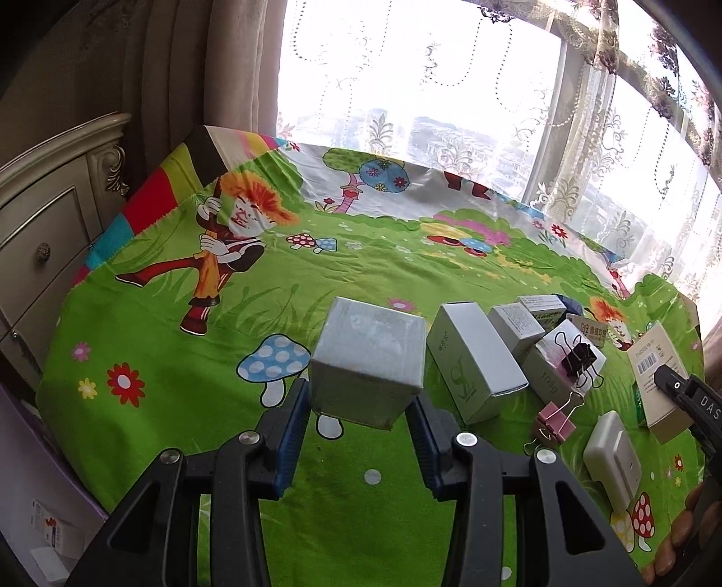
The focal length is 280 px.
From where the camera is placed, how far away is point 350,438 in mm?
158

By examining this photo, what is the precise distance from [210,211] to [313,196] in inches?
7.48

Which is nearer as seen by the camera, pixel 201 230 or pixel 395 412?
pixel 395 412

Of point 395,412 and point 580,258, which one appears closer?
point 395,412

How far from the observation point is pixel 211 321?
213mm

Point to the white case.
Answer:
(612,456)

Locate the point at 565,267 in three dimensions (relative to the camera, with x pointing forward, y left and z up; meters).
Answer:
(0.405, -0.390, 0.084)

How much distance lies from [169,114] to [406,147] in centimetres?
45.6

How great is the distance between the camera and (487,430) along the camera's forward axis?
172mm

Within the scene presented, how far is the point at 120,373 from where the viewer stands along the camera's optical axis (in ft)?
0.467

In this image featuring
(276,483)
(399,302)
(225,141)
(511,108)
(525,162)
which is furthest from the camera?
(525,162)

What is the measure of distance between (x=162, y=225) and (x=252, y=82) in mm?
281

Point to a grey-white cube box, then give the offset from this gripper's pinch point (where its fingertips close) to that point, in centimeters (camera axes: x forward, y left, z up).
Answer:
[370, 361], offset (-3.6, -0.5, 1.8)

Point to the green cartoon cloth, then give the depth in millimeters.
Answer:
(158, 361), 168 millimeters

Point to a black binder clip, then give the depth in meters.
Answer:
[580,359], 0.161 meters

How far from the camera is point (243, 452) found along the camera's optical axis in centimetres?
6.6

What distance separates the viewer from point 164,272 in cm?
22.2

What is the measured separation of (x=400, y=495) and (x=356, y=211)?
0.393m

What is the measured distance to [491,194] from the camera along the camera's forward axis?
0.488 m

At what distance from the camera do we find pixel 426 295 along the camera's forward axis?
27.8 centimetres

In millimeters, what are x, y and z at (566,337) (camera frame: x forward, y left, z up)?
(205, -197, -24)

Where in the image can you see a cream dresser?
(41,235)

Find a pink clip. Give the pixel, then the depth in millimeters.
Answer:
(555, 422), 153 millimeters
